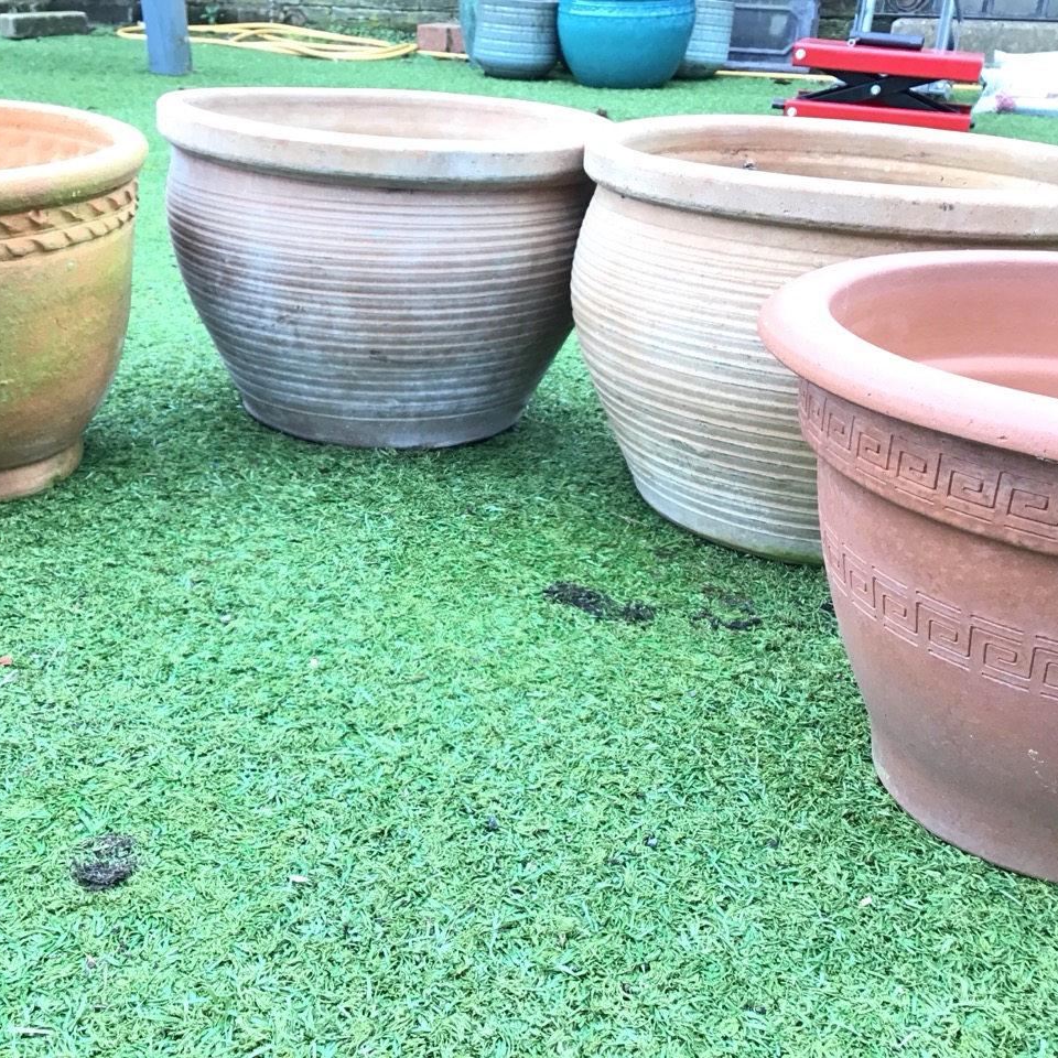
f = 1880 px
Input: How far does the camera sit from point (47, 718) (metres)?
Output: Close to 1.45 metres.
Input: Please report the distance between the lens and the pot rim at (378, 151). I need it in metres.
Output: Maybe 1.71 metres.
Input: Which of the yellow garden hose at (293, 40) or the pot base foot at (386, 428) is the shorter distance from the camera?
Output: It looks like the pot base foot is nearer.
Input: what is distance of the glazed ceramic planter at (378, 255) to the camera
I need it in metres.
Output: I'd say 1.75 metres.
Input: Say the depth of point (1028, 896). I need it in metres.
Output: Around 1.33 metres.
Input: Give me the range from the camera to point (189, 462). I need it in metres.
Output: It's 1.82 metres away.
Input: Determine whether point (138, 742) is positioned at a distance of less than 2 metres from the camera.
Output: Yes.
